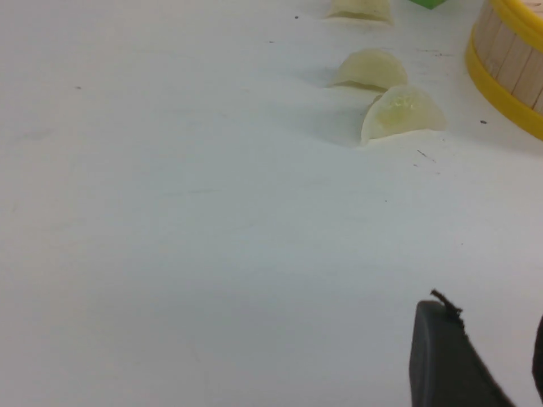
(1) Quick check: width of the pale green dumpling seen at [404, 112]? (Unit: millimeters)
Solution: 31 millimeters
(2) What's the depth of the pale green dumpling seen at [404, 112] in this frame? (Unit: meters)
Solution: 0.347 meters
